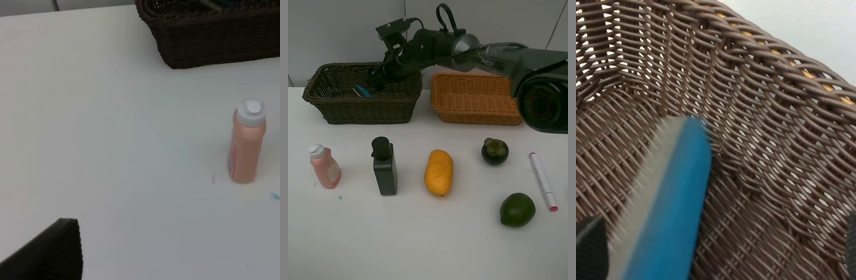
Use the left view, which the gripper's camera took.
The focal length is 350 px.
Question: From the tips of the fingers, how far is it to the pink bottle at x=247, y=143? Use m.
Answer: Around 0.244 meters

